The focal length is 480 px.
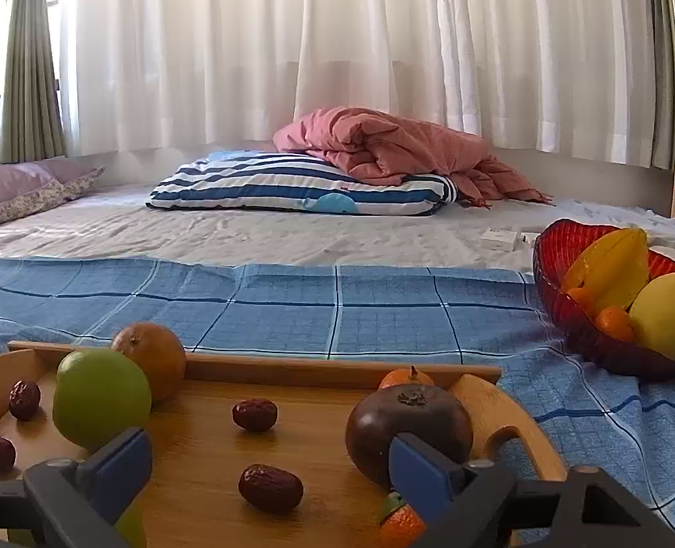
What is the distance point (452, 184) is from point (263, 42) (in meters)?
0.82

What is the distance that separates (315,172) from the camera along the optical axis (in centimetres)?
109.4

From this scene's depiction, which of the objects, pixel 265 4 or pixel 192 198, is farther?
pixel 265 4

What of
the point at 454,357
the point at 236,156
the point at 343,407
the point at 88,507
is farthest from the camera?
the point at 236,156

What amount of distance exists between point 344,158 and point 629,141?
3.773 feet

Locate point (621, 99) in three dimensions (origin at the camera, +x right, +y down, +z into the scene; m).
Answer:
(1.037, -0.643, 1.454)

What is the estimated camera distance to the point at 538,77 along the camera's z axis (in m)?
1.49

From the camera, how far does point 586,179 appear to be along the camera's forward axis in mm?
1570

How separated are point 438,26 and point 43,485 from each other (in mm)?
1676

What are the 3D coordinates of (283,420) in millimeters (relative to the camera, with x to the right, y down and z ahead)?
(-32, 89, 286)

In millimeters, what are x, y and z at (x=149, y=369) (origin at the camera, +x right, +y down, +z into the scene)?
(-114, 58, 278)

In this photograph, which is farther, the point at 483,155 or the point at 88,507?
the point at 483,155

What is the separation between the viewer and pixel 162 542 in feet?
0.60

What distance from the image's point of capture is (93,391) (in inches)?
8.74

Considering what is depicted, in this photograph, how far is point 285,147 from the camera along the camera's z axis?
4.259 ft

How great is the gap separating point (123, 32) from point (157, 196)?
844 millimetres

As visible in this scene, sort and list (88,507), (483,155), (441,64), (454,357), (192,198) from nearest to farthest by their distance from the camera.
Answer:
(88,507), (454,357), (192,198), (483,155), (441,64)

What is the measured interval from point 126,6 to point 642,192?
1.99 metres

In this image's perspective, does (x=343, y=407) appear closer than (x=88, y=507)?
No

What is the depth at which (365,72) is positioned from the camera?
60.09 inches

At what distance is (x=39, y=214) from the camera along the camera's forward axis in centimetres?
117.7

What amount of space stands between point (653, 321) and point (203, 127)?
1523 millimetres

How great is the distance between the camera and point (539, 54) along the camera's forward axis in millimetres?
1461
